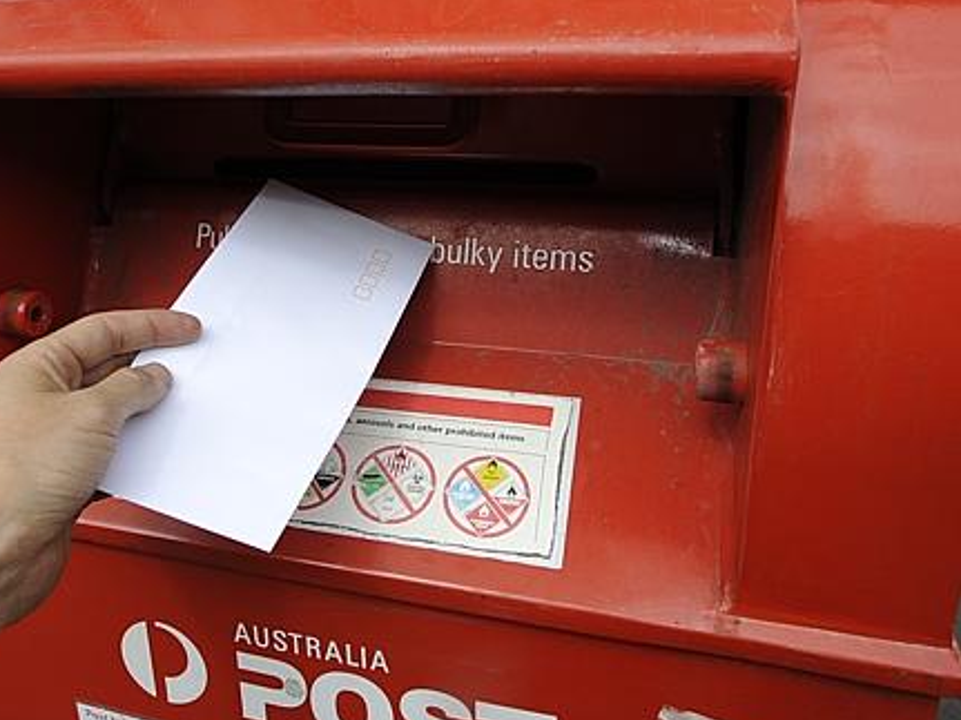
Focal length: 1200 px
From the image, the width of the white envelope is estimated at 11 centimetres.
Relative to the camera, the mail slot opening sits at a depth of 74 centimetres.
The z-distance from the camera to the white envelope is 65 centimetres.
